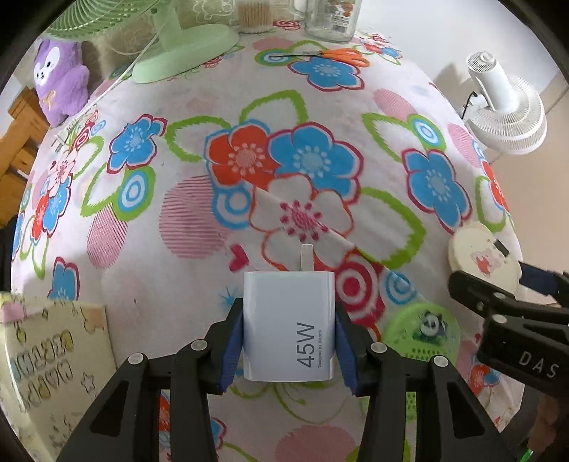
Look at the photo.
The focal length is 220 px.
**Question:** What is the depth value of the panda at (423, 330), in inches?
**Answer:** Its depth is about 4.6 inches.

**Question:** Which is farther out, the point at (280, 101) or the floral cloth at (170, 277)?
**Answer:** It would be the point at (280, 101).

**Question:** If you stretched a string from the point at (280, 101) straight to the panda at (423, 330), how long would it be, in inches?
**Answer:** Estimated: 8.3 inches.

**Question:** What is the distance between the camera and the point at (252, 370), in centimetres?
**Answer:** Depth: 9.4 centimetres.

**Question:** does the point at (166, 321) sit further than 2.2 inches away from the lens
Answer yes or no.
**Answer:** Yes

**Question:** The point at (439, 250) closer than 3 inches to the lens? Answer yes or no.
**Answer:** No

